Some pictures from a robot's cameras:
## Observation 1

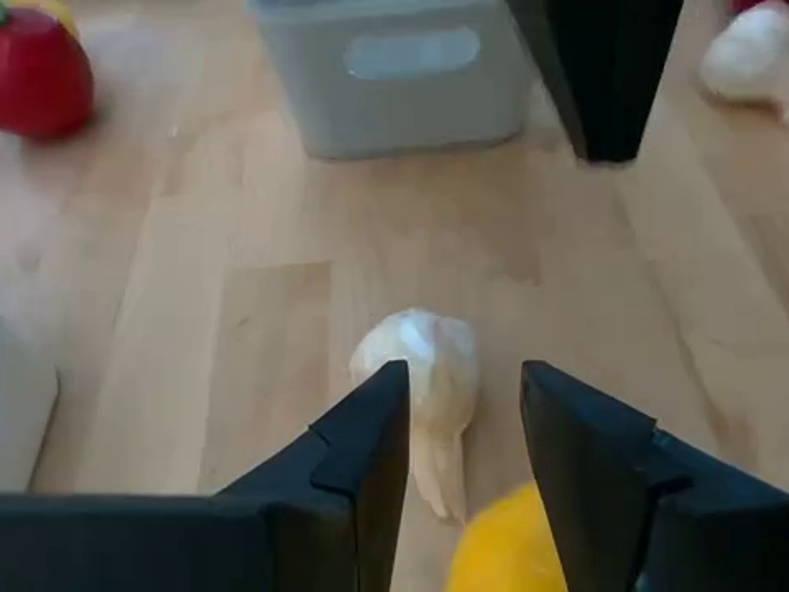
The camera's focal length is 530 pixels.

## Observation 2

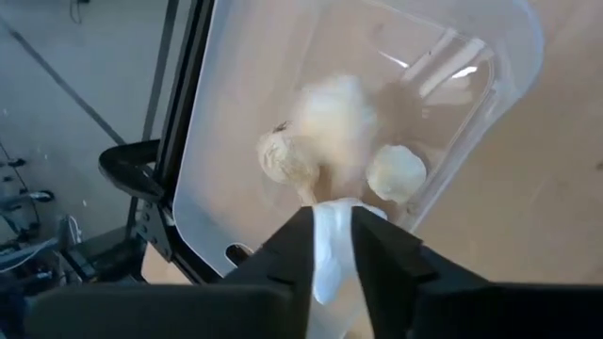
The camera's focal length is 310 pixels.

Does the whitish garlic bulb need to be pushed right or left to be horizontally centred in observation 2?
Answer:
left
